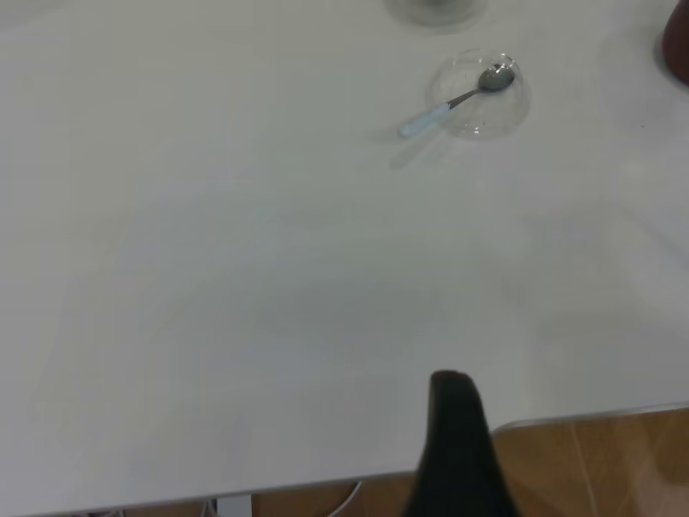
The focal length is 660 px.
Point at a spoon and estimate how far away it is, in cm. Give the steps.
Pixel: (498, 75)
Opposite edges: (399, 134), (511, 70)
Size in the image = sqrt((511 - 399)^2 + (134 - 70)^2) = 129 px
True size: about 11.8 cm
Distance = focal length * true size / size in the image = 660 * 11.8 / 129 = 60.4 cm
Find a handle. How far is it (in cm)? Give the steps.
Pixel: (420, 123)
Opposite edges: (400, 134), (449, 108)
Size in the image = sqrt((449 - 400)^2 + (134 - 108)^2) = 55 px
True size: about 4.9 cm
Distance = focal length * true size / size in the image = 660 * 4.9 / 55 = 58.8 cm
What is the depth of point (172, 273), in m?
0.512
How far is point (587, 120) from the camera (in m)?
0.565
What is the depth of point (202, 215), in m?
0.533
